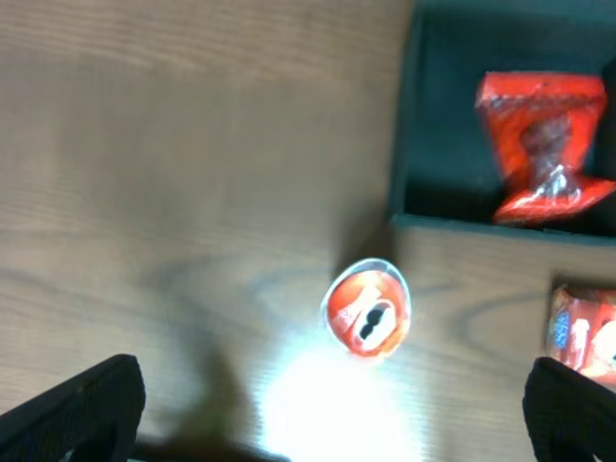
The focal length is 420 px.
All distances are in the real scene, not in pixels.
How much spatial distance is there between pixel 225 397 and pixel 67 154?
0.976ft

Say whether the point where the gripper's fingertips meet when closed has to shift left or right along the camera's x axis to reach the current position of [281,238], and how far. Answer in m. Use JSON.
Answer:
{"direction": "left", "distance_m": 0.030}

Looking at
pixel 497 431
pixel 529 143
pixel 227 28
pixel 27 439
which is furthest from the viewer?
pixel 227 28

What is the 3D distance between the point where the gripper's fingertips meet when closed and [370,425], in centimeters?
34.8

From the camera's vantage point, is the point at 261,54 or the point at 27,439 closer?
the point at 27,439

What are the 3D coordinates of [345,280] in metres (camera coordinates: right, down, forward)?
(0.030, 0.039, 0.325)

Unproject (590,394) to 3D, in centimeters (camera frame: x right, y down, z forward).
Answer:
(5.0, 2.9, 7.0)

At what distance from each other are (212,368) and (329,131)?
10.40 inches

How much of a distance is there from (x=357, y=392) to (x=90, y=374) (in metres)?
0.358

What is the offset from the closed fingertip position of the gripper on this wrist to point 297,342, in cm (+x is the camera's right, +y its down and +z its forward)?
(-1.4, 7.6, 31.7)

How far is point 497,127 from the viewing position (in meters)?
0.386

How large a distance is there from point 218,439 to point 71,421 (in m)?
0.384

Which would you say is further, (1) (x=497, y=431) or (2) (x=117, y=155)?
(2) (x=117, y=155)

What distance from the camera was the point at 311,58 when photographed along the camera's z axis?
1.396ft

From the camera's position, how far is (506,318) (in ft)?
1.294

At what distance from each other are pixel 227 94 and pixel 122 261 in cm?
20.1

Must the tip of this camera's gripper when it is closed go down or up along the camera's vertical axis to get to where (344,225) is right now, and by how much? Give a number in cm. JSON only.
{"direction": "up", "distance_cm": 3.9}

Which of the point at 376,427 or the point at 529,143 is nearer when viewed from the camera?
the point at 529,143

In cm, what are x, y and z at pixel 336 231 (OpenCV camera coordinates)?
(2.9, 0.1, 41.4)

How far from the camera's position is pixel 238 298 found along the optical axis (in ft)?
1.377

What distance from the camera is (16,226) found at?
1.460 feet

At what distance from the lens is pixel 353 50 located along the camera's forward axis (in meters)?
0.422

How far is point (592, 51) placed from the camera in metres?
0.364

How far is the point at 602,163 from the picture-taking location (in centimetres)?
36.8

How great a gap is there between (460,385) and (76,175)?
0.441 m

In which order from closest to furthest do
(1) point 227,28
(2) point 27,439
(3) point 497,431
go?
(2) point 27,439 → (3) point 497,431 → (1) point 227,28

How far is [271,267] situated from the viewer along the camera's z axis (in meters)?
0.418
